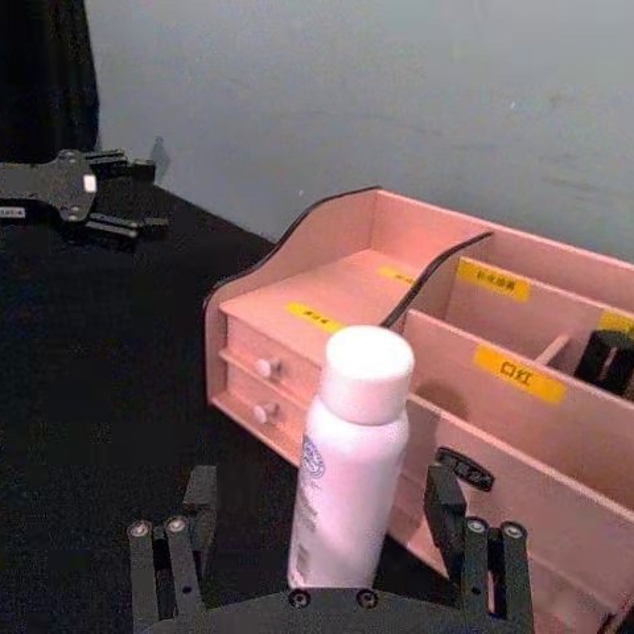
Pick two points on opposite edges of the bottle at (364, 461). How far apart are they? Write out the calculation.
True span ~ 4.1 cm
Edge pixels: (303, 452), (400, 467)
Span in the image = sqrt((400 - 303)**2 + (467 - 452)**2) = 98 px
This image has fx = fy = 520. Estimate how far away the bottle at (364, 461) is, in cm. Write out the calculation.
Depth = focal length * true span / span in the image = 520 * 4.1 / 98 = 21.8 cm
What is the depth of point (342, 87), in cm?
54.3
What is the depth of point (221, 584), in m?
0.268
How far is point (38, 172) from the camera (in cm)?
39.4
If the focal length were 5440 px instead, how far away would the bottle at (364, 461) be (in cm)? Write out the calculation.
Depth = focal length * true span / span in the image = 5440 * 4.1 / 98 = 227.6 cm
